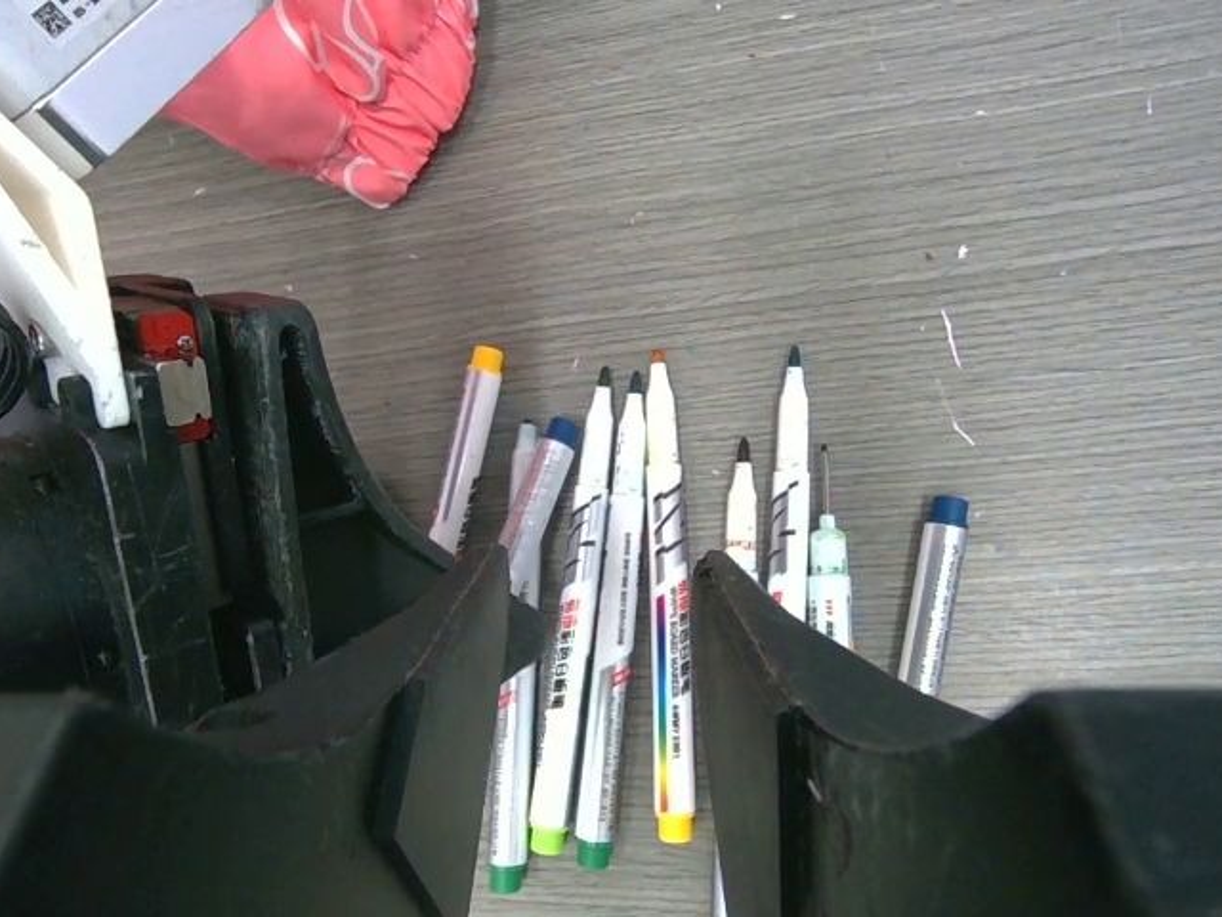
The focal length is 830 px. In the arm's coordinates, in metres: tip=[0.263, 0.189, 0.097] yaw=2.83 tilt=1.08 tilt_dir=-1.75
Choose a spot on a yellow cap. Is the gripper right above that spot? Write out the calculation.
Yellow cap: pixel (487, 358)
Going straight down, the gripper lands at: (665, 587)
Offset right in the image ≈ -0.051 m
Offset up in the image ≈ 0.068 m
Image right, in the arm's axes = (cos(yaw), sin(yaw)) = (cos(2.83), sin(2.83)) = (-0.952, 0.307)
Image up, in the arm's axes = (-sin(yaw), cos(yaw)) = (-0.307, -0.952)
Move = offset right × image right + offset up × image up = -0.051 × (-0.952, 0.307) + 0.068 × (-0.307, -0.952) = (0.028, -0.080) m
Goal = tip + move = (0.263, 0.189) + (0.028, -0.080) = (0.291, 0.109) m
Length of the move = √(0.028² + (-0.080)²) = 0.085 m
Lined up (within 0.02 m)? 0.085 ≥ 0.02, so no
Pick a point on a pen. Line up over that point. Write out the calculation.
Pen: pixel (623, 539)
Going straight down, the gripper lands at: (665, 587)
Offset right in the image ≈ -0.011 m
Offset up in the image ≈ 0.013 m
Image right, in the arm's axes = (cos(yaw), sin(yaw)) = (cos(2.83), sin(2.83)) = (-0.952, 0.307)
Image up, in the arm's axes = (-sin(yaw), cos(yaw)) = (-0.307, -0.952)
Move = offset right × image right + offset up × image up = -0.011 × (-0.952, 0.307) + 0.013 × (-0.307, -0.952) = (0.006, -0.016) m
Goal = tip + move = (0.263, 0.189) + (0.006, -0.016) = (0.269, 0.173) m
Length of the move = √(0.006² + (-0.016)²) = 0.017 m
Lined up already (within 0.02 m)? 0.017 < 0.02, so yes
